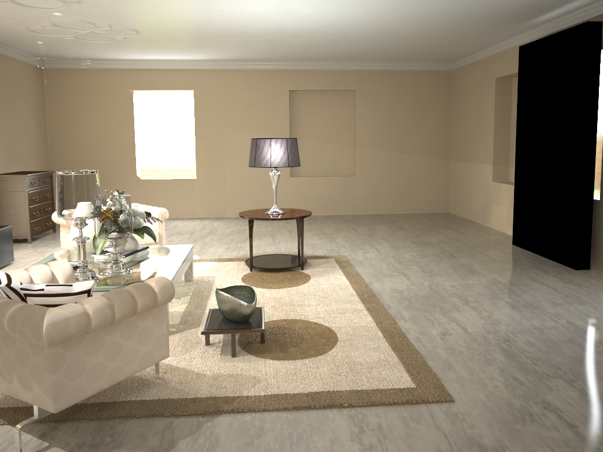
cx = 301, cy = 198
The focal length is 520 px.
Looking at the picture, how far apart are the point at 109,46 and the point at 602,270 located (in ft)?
19.8

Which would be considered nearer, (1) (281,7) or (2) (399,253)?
(1) (281,7)

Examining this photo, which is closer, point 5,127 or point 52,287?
point 52,287

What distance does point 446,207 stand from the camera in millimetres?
8378

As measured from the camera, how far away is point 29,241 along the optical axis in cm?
609

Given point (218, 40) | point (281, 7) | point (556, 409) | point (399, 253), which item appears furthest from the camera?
point (218, 40)

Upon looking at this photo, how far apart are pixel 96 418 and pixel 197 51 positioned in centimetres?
563

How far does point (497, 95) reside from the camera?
6.73m

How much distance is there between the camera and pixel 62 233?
477cm

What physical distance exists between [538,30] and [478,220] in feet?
8.94

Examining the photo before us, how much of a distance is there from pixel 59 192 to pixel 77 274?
1.67 feet

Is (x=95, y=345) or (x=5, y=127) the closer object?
(x=95, y=345)

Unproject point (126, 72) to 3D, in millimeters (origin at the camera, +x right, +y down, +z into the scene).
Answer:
(-2605, -1874, 7753)

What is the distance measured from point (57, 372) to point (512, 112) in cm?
628

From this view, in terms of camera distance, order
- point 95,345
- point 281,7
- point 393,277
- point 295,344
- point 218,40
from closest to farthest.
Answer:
1. point 95,345
2. point 295,344
3. point 393,277
4. point 281,7
5. point 218,40

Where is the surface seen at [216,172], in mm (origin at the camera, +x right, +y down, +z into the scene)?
(-1308, -390, 8018)

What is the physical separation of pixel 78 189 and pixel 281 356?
1513 mm

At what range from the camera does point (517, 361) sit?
107 inches

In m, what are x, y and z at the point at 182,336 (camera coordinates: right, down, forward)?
(-0.70, 0.82, 3.10)

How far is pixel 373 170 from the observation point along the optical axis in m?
8.22

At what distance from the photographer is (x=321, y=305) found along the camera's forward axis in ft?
12.0

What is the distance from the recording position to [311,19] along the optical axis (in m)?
5.18

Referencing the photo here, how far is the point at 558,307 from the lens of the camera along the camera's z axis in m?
3.60
